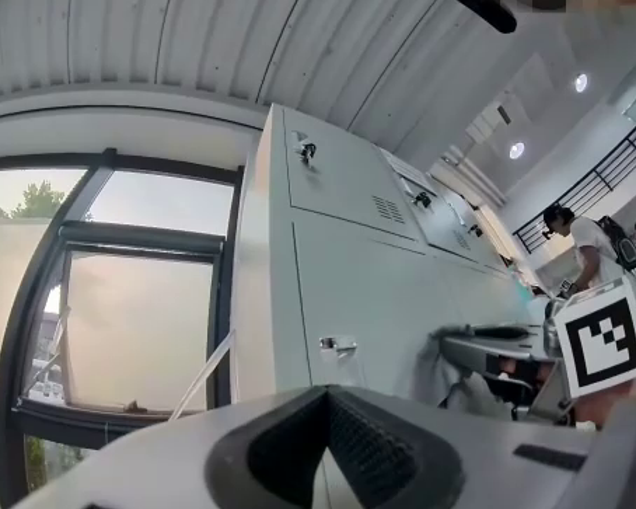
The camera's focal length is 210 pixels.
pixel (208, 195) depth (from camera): 134 cm
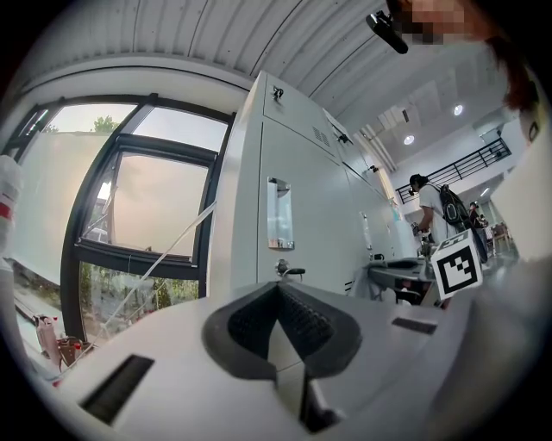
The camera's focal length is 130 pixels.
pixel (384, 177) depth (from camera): 538 cm
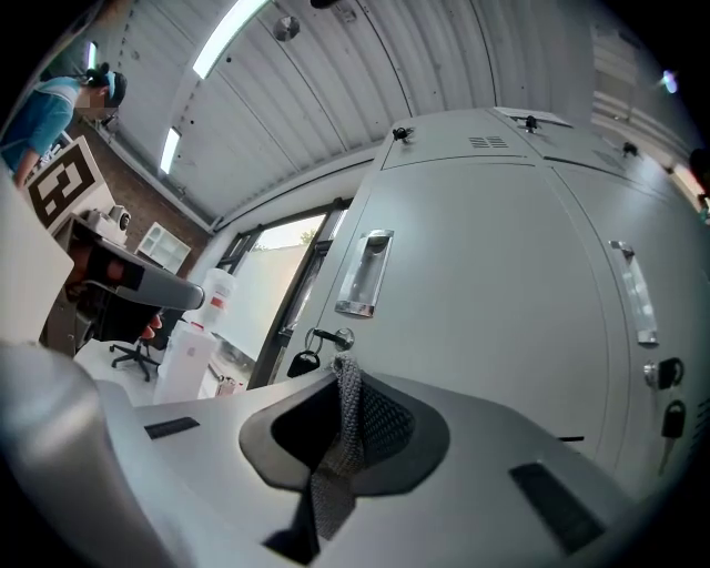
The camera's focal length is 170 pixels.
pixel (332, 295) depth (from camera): 18 cm
